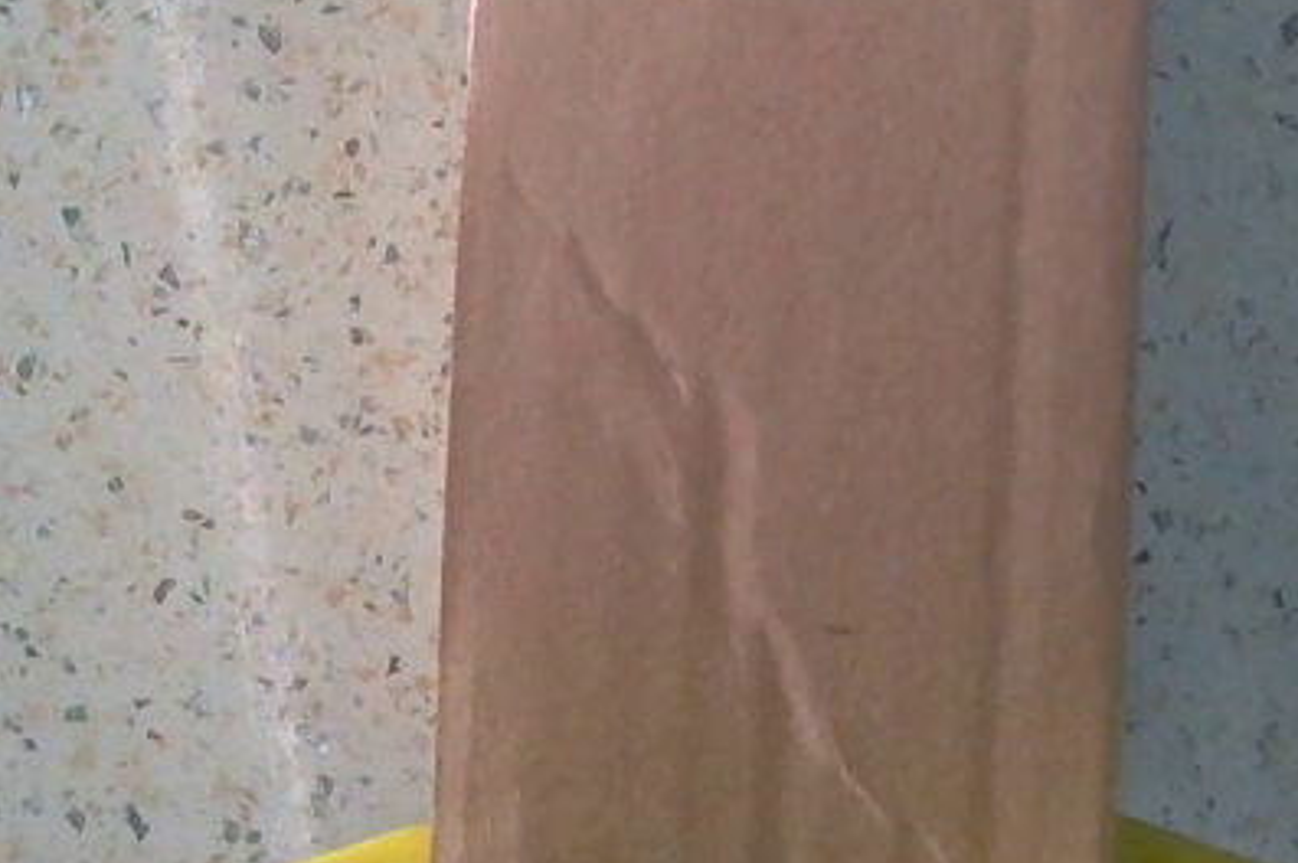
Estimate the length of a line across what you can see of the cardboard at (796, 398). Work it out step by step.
True span ≈ 3.9 cm
Opposite edges: (456, 382), (1129, 414)
Apparent span = sqrt((1129 - 456)^2 + (414 - 382)^2) = 674 px
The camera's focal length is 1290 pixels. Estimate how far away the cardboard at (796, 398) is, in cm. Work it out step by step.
Distance = focal length * true span / apparent span = 1290 * 3.9 / 674 = 7.5 cm
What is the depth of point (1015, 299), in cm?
7.3
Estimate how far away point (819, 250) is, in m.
0.074
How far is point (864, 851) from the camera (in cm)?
7.2
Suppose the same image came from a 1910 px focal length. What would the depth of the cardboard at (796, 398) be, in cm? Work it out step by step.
Distance = focal length * true span / apparent span = 1910 * 3.9 / 674 = 11.1 cm
